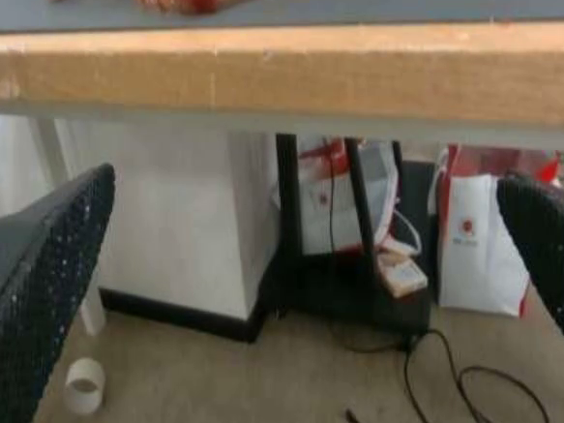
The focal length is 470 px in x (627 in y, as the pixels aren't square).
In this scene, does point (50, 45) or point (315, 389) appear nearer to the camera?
point (50, 45)

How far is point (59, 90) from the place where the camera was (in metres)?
0.230

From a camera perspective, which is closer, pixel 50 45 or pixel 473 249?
pixel 50 45

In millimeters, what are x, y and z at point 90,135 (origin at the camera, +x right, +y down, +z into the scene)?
(-473, -141, 1128)

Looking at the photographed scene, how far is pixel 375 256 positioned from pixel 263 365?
331mm

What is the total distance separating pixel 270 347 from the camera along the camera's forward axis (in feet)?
3.854

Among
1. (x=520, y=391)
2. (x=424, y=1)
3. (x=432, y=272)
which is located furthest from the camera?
(x=432, y=272)

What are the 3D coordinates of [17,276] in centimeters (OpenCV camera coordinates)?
(-4.5, 0.8, 7.9)

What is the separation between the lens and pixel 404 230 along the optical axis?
128.4 cm

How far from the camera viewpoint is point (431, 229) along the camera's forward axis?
132.3cm

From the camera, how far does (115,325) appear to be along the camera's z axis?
1270 mm

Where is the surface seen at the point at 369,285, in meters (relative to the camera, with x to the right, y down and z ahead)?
(0.215, 0.136, 1.196)

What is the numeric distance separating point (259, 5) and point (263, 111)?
74mm

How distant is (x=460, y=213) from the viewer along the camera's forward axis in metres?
1.114

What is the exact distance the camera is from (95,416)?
105.7 centimetres

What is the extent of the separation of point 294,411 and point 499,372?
0.456 m

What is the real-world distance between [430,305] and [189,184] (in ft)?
1.968

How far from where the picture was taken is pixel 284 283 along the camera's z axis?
1.233 metres

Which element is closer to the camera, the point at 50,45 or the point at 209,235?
the point at 50,45

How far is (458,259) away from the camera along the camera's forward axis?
1160mm

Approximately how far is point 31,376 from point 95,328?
128.1cm

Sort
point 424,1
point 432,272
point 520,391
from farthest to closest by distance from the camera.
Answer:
point 432,272
point 520,391
point 424,1

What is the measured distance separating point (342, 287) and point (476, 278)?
0.321m
